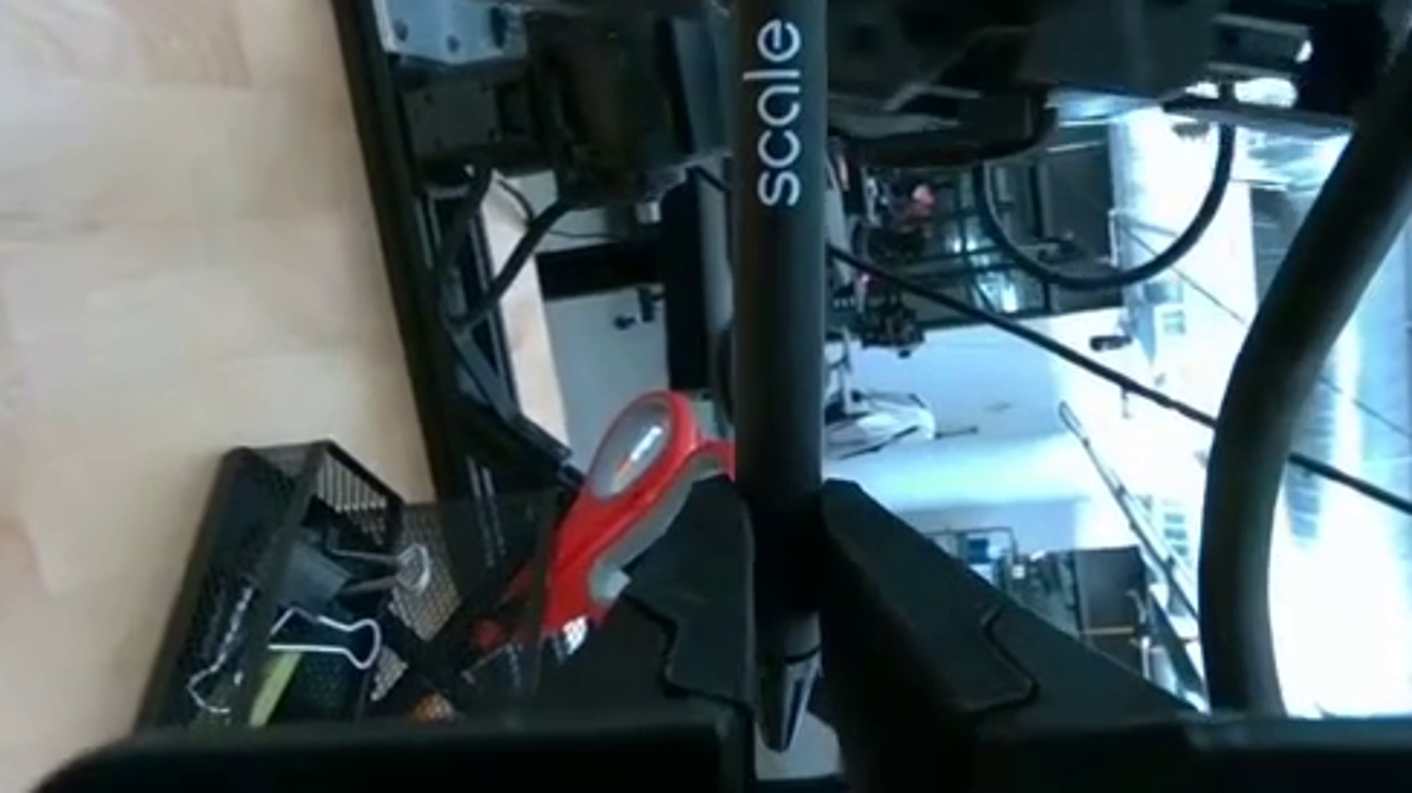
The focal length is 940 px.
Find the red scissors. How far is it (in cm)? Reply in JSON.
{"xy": [661, 455], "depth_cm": 31.7}
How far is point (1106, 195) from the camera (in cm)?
419.4
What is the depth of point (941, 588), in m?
0.08
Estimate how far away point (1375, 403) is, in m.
3.66
